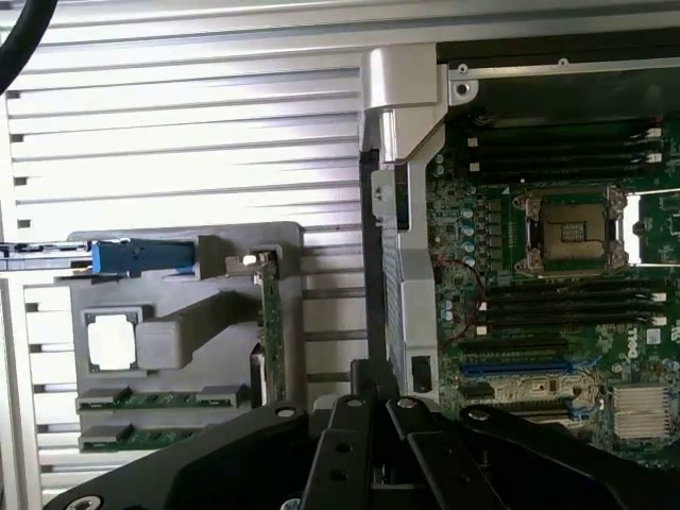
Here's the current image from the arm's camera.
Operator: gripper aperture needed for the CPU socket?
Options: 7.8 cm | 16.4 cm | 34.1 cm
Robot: 7.8 cm
